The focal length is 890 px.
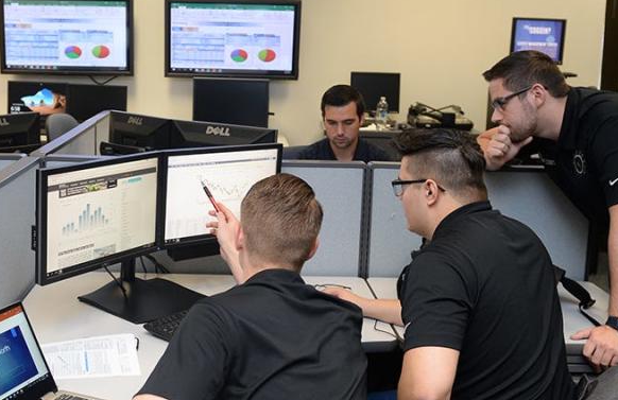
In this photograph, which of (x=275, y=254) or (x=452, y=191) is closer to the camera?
(x=275, y=254)

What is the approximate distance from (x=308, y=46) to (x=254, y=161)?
3.16m

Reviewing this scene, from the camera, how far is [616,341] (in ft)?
7.51

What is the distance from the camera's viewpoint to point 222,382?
1.39 m

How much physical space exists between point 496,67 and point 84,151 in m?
1.66

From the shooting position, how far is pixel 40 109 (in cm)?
531

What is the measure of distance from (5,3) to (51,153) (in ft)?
10.3

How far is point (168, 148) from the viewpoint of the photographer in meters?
3.13

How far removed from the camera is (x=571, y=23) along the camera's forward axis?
580 cm

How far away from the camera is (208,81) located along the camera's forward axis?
5.37 m

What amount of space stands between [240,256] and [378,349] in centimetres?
71

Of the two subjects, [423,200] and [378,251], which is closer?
[423,200]

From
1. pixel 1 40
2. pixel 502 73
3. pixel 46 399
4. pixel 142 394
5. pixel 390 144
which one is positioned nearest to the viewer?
pixel 142 394

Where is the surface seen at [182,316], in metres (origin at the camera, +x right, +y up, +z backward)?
(-0.33, -0.30, -2.25)

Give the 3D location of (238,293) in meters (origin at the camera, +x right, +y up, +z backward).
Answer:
(-0.12, -0.16, -1.48)

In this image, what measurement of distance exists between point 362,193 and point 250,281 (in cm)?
126

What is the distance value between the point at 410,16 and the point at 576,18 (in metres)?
1.06

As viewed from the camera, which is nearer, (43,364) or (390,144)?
(43,364)

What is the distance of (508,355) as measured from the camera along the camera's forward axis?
5.93 feet

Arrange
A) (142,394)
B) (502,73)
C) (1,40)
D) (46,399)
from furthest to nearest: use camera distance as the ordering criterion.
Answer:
(1,40)
(502,73)
(46,399)
(142,394)

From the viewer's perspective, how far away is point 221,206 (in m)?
2.07

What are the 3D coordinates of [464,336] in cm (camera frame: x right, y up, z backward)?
(31, -27, -179)

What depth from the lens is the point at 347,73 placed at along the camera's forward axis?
5678 mm
